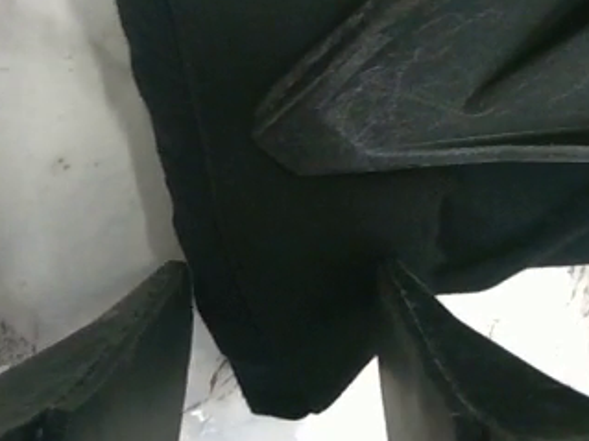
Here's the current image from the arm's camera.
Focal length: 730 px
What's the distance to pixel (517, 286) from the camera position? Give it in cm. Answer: 19.5 centimeters.
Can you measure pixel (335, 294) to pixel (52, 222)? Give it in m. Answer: 0.057 meters.
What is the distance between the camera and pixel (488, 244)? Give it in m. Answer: 0.163 meters.
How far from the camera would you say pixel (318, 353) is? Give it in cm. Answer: 15.1 centimeters.
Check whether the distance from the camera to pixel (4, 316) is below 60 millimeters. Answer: Nope.
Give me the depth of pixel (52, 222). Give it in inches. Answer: 5.6 inches.
